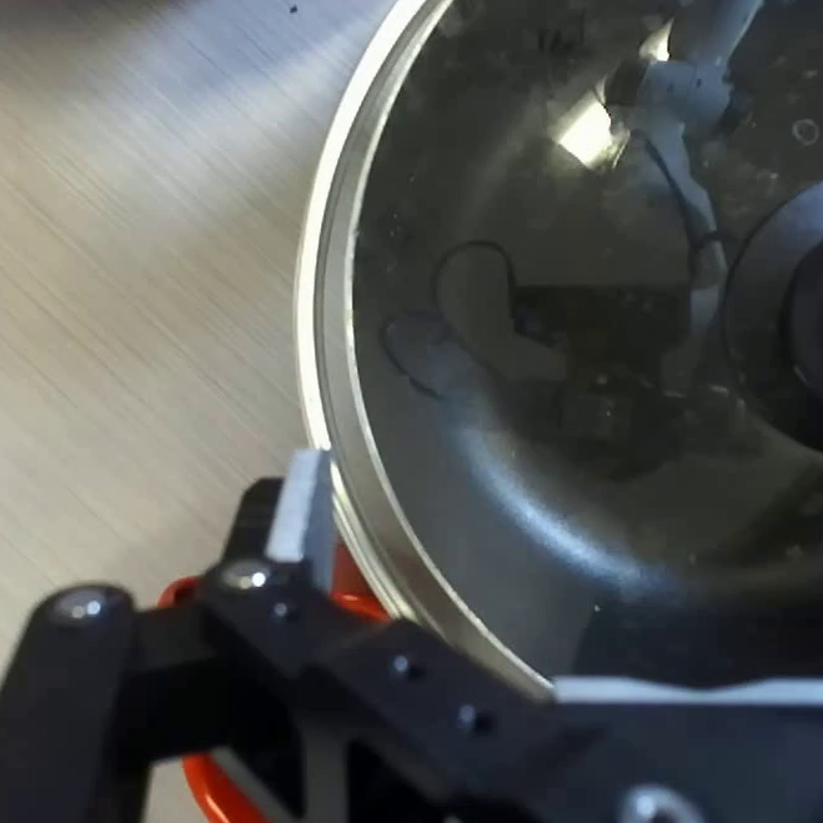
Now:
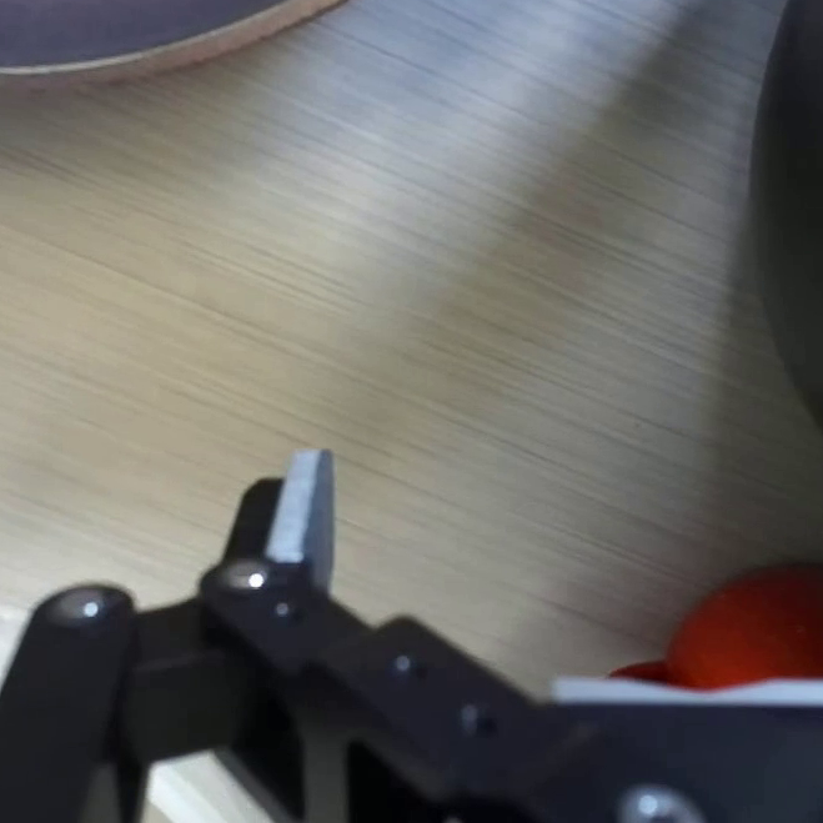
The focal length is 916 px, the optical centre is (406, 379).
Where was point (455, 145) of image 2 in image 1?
[229, 133]
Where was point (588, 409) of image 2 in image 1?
[268, 363]
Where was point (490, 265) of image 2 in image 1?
[228, 228]
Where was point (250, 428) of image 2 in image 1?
[16, 292]
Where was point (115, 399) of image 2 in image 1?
out of view
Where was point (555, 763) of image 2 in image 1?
on the gripper
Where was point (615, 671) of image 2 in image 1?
hidden
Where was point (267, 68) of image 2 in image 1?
[117, 36]
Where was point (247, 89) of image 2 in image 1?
[99, 45]
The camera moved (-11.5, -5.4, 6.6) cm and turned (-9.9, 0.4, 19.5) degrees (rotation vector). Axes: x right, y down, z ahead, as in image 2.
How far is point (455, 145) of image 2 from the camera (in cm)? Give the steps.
Same point in image 1: (229, 133)
Lens distortion: small
Without the rotation = (229, 133) rotated by (9.9, -0.4, -19.5) degrees = (108, 37)
Disparity in x = 108 − 455 = -347 px
Pixels from centre = 108 − 406 = -298 px
Depth = (focal length × move right − pixels from centre × move ahead) / disparity = (916 × (-11.5) − (-298) × 6.6) / (-347) = (-10534 − (-1966.8)) / (-347) = -8567.2 / (-347) = 24.7 cm
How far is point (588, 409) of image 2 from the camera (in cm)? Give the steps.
Same point in image 1: (268, 363)
Lens distortion: small
Without the rotation = (268, 363) rotated by (9.9, -0.4, -19.5) degrees = (235, 255)
Disparity in x = 235 − 588 = -353 px
Pixels from centre = 235 − 406 = -171 px
Depth = (focal length × move right − pixels from centre × move ahead) / disparity = (916 × (-11.5) − (-171) × 6.6) / (-353) = (-10534 − (-1128.6)) / (-353) = -9405.4 / (-353) = 26.6 cm
